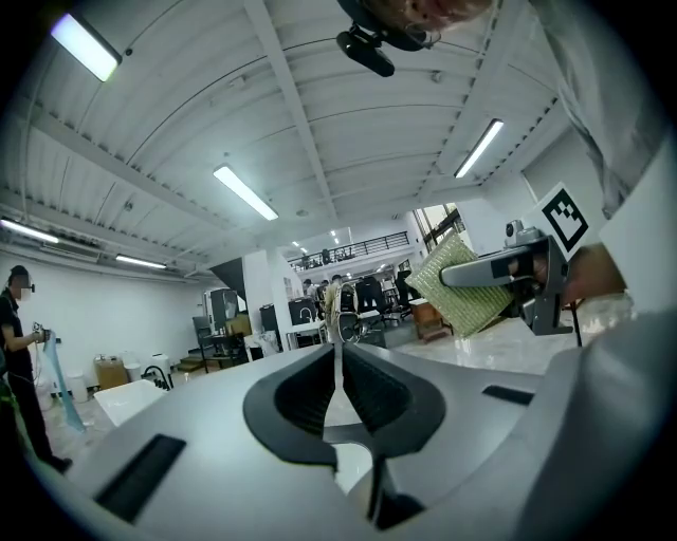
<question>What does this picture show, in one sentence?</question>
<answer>A fisheye view from a gripper's camera shows its dark jaws in a white-ceilinged indoor workspace, with another gripper holding a textured yellow-green pad on the right.</answer>
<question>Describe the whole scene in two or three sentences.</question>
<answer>A wide fisheye view looks past a pale gripper body with black jaws into a large white room with a ribbed ceiling and bright strip lights. On the right, a second grey gripper with a black-and-white square marker beside it holds a shiny yellow-green pad, and part of a person wearing head-mounted gear shows at the top. On the left, a person in dark clothes stands holding something with light blue material hanging from it, while more people and furniture are visible in the background.</answer>
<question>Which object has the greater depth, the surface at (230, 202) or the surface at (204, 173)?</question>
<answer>the surface at (230, 202)</answer>
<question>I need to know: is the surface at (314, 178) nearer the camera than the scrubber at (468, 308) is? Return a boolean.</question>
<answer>false</answer>
